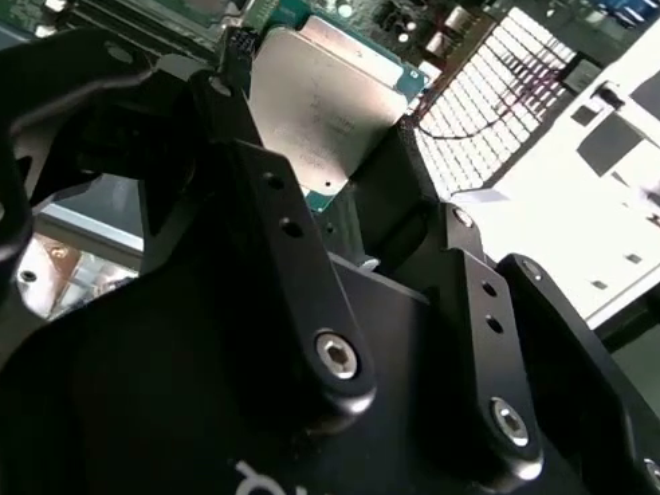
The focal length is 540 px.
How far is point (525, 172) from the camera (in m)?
0.222
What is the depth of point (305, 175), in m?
0.161
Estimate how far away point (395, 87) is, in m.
0.146
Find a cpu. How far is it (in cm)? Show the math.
Pixel: (322, 105)
Edge pixels: (260, 46), (376, 143)
Size in pixels = √((376 - 260)² + (143 - 46)²) = 151 px
Real size ≈ 4.4 cm
Depth = focal length × real size / size in pixels = 540 × 4.4 / 151 = 15.7 cm
